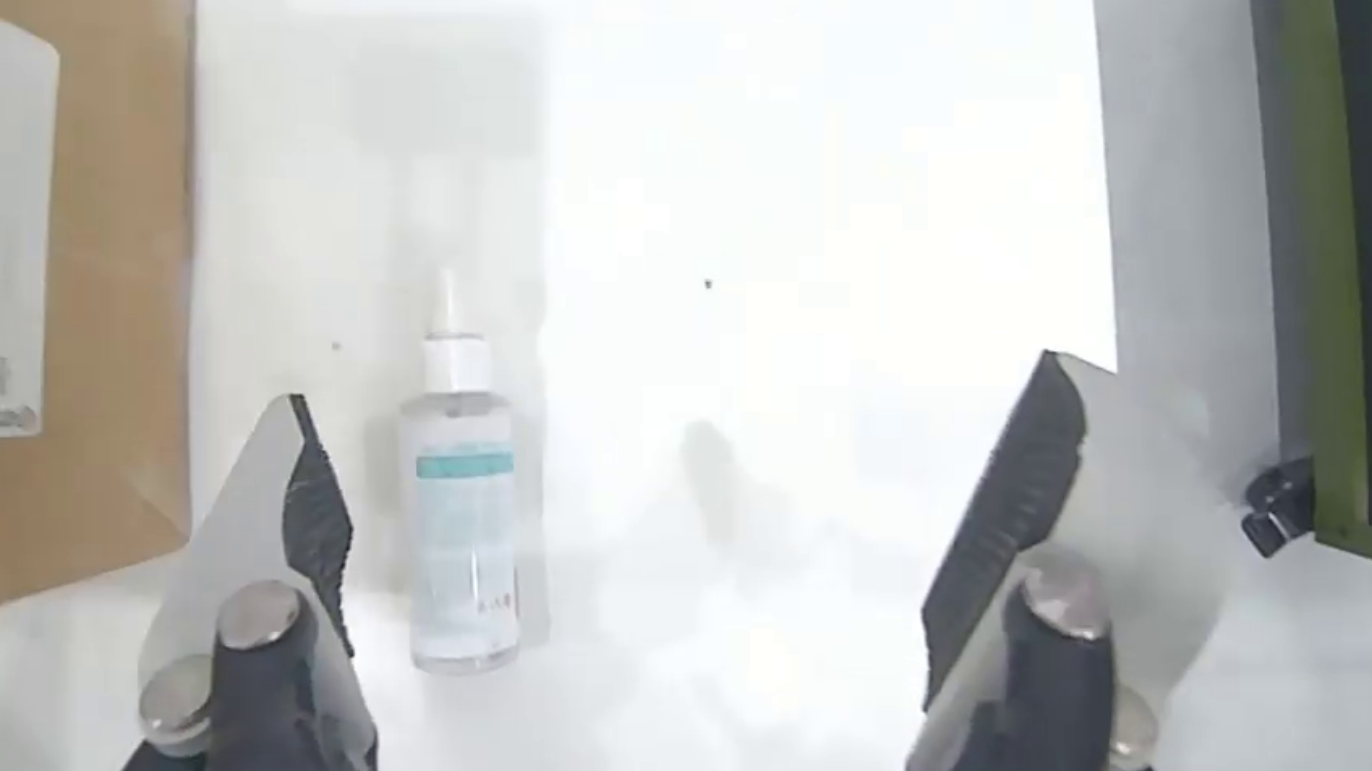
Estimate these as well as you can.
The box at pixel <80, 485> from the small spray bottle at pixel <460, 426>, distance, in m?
0.133 m

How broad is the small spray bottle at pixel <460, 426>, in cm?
3.8 cm

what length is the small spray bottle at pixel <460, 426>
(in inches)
5.7 in

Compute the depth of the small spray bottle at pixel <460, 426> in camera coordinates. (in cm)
27.6 cm

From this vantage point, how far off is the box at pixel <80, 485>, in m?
0.266 m

